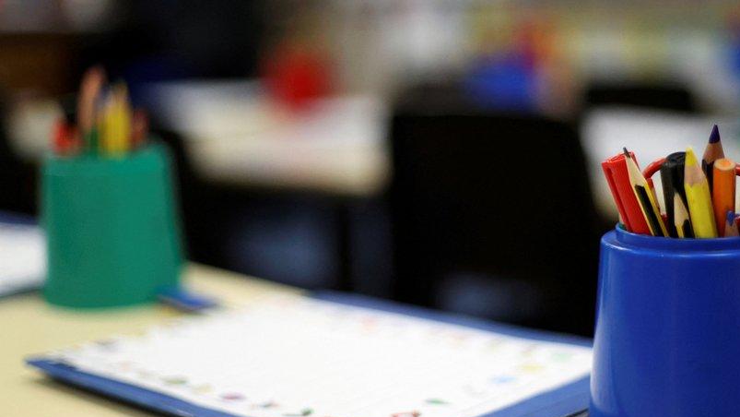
Looking at this photo, what's the depth of the surface at (720, 303), in inches?
Answer:
29.3 inches
Camera distance of the green pencil pot near (109, 229), in inches?
Answer:
42.8 inches
Which one is closer to the lens, the surface at (12, 305) or the plastic pencil holder near (698, 361), in this image?
Answer:
the plastic pencil holder near (698, 361)
Find the depth of the surface at (420, 373). (Unit: inches)
Answer:
35.5 inches
